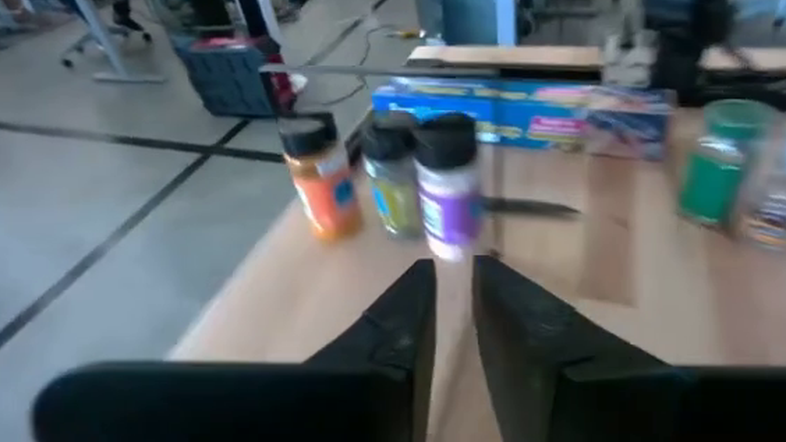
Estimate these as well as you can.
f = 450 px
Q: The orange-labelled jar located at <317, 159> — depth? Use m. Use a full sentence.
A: In this image, the depth of the orange-labelled jar located at <317, 159> is roughly 0.350 metres.
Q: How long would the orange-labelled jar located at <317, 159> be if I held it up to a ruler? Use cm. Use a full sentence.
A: End to end, the orange-labelled jar located at <317, 159> spans about 11.1 centimetres.
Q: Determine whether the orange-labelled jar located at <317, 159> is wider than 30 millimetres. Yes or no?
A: Yes
